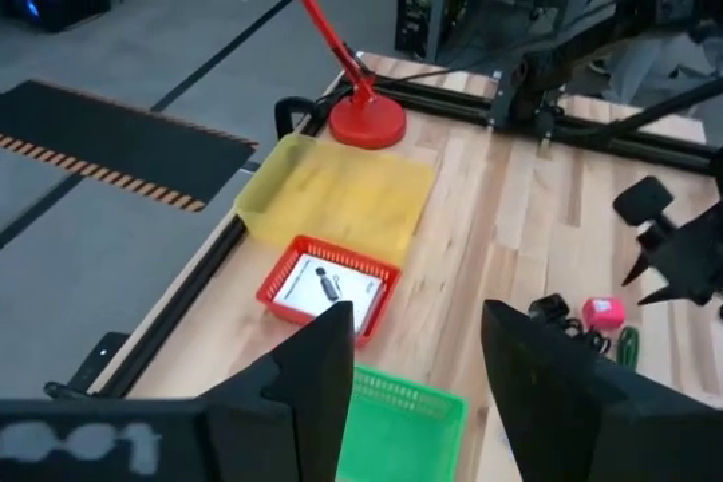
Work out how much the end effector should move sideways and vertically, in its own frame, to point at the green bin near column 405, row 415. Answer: right by 1.3 cm, down by 29.4 cm
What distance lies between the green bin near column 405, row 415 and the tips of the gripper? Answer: roughly 42.1 cm
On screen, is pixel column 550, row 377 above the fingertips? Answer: no
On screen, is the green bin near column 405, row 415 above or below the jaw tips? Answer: below
